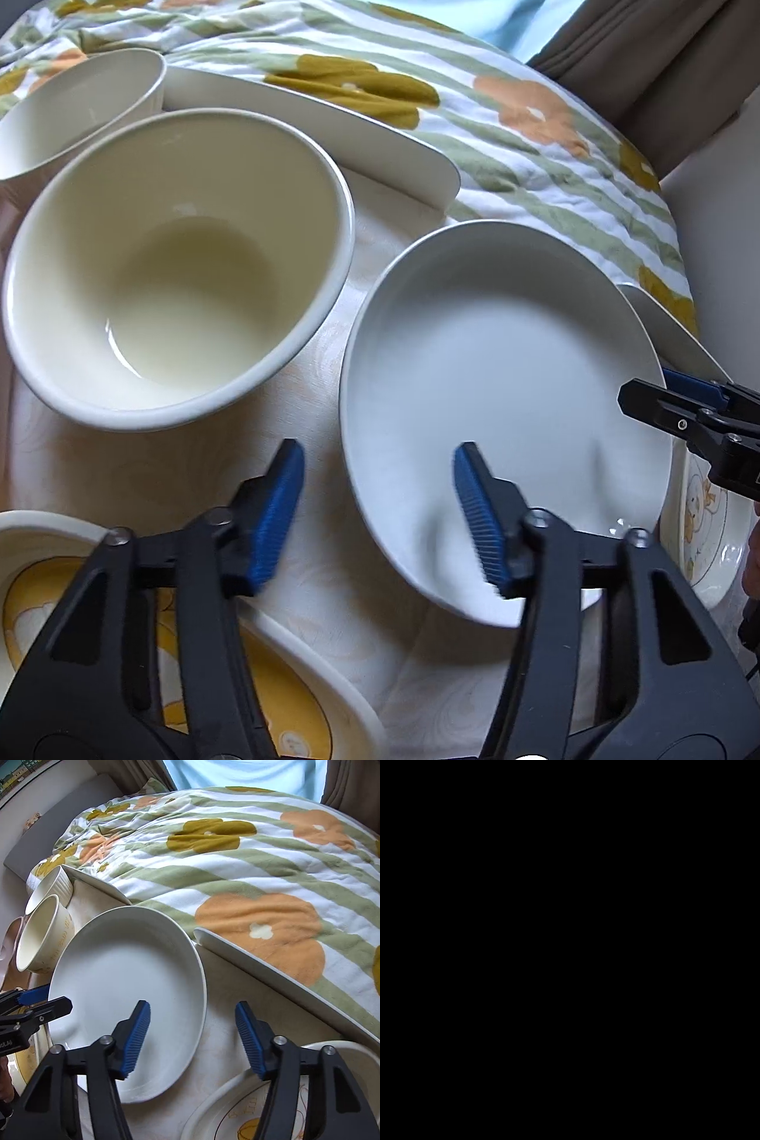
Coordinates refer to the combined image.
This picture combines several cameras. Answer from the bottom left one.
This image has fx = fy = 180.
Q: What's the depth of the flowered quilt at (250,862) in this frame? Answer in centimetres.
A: 38.9 cm
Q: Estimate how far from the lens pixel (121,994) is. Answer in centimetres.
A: 15.9 cm
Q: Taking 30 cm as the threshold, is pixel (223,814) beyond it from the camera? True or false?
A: true
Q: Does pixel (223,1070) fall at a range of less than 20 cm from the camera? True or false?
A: true
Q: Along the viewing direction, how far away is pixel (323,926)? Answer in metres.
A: 0.300 m
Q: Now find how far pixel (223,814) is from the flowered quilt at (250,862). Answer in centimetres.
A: 33.6 cm
